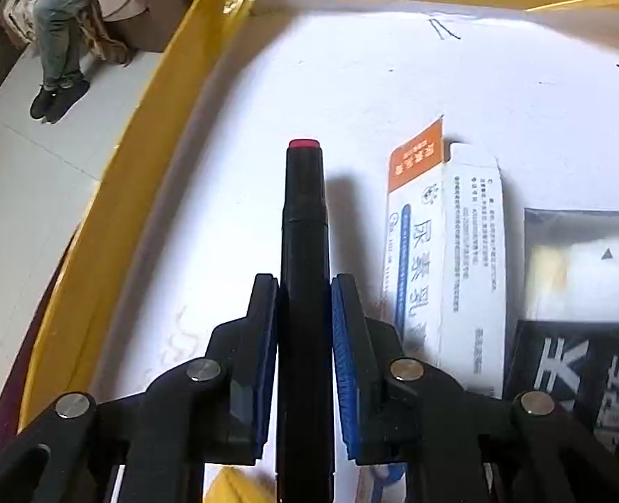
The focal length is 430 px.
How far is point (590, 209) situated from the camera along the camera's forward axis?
0.13 m

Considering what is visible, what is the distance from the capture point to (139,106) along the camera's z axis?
15.7cm

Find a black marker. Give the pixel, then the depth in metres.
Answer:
(302, 280), 0.121 metres

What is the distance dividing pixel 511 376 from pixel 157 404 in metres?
0.09

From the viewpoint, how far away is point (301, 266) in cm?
12.3

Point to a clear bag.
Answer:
(601, 266)

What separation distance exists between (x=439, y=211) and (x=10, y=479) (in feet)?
0.41

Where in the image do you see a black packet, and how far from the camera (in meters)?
(595, 371), 0.084 meters

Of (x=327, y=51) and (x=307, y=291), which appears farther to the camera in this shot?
(x=327, y=51)

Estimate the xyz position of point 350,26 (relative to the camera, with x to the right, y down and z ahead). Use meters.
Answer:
(0.020, -0.106, 0.184)

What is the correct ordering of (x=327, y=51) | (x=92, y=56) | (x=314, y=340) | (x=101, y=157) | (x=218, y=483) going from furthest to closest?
(x=92, y=56), (x=101, y=157), (x=327, y=51), (x=218, y=483), (x=314, y=340)

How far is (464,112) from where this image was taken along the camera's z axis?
0.15 meters

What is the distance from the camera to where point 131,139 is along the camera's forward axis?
158mm

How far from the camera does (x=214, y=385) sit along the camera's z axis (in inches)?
3.14

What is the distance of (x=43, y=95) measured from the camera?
60.53 inches

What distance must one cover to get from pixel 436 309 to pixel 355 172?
0.07 m

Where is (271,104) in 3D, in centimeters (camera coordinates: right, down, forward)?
(-1.7, -6.6, 18.6)

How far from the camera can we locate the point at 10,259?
56.60 inches

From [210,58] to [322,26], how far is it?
5.7cm

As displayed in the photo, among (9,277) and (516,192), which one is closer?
(516,192)
